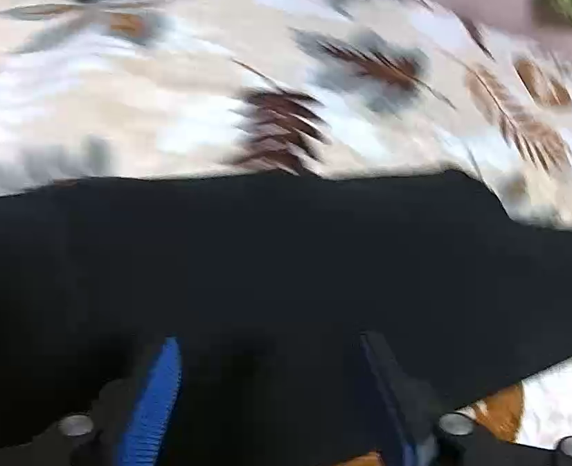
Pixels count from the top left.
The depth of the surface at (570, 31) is 62.0 cm.
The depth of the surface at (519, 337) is 22.8 cm.
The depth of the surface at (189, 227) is 18.7 cm.
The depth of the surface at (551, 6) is 56.7 cm.
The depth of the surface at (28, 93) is 22.4 cm.
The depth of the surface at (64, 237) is 16.3 cm.
